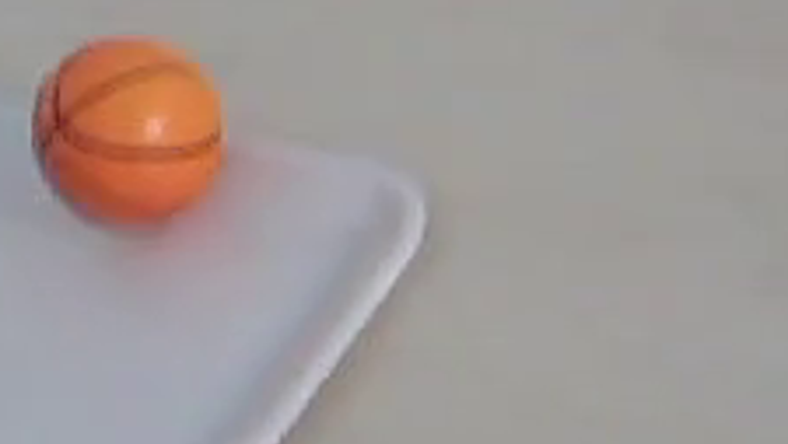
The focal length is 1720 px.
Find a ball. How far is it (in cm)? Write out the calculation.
Location: (131, 110)
Endpoints: (33, 131), (218, 131)
Span in the image = 218 - 33 = 185 px
True span ≈ 5.7 cm
Distance = focal length * true span / span in the image = 1720 * 5.7 / 185 = 53.0 cm
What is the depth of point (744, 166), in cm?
53.8
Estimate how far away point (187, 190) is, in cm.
54.9
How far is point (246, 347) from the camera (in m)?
0.530
